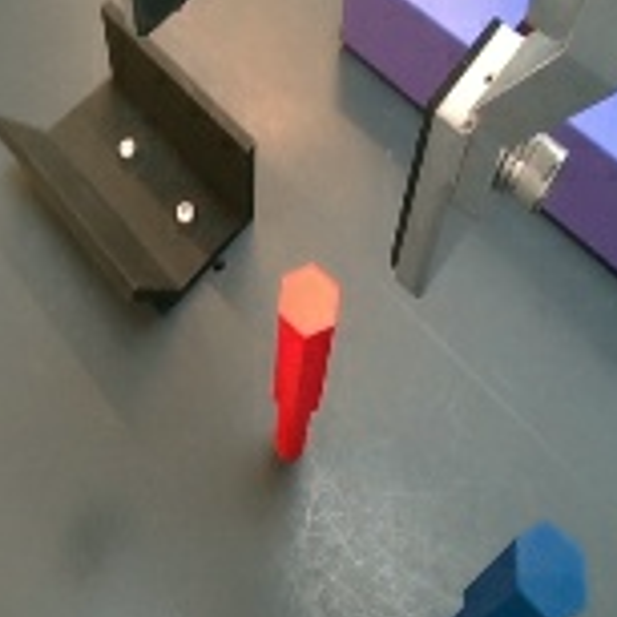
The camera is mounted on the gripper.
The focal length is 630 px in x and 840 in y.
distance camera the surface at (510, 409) roughly 33.0 centimeters
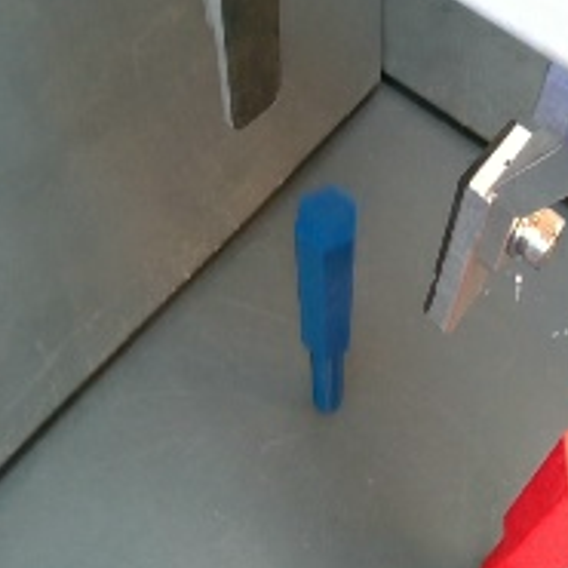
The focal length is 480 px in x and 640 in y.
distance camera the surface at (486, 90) roughly 30.9 centimeters
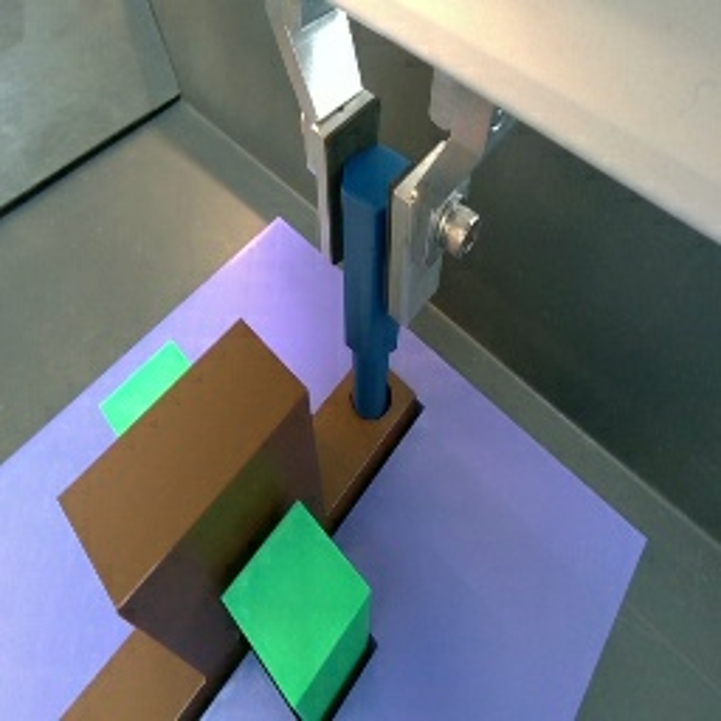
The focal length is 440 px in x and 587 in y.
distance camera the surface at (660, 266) roughly 21.1 centimeters
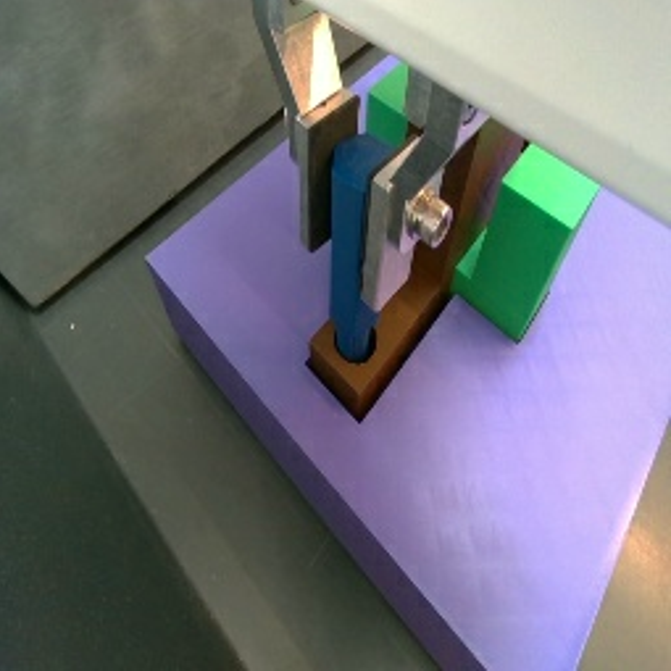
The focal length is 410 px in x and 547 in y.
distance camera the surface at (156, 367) roughly 25.1 centimeters
